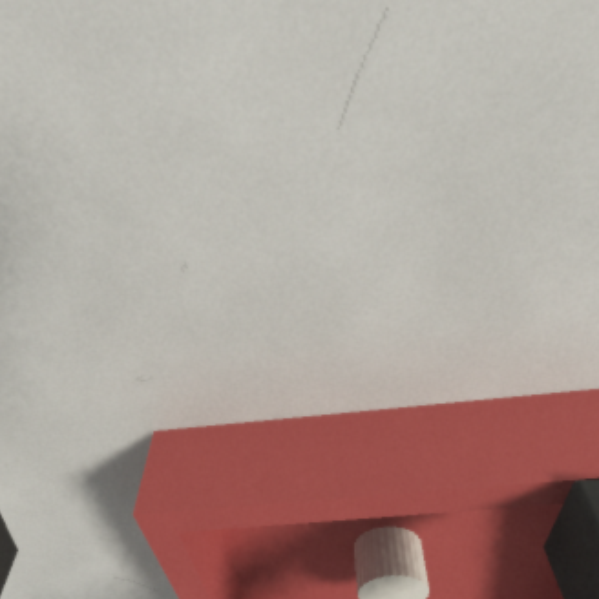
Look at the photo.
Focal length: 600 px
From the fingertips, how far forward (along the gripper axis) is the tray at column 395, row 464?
9 mm
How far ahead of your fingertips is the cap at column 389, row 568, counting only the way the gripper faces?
10 mm
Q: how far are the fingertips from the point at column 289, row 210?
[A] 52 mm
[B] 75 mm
A
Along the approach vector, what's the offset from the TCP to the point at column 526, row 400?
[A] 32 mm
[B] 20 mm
B
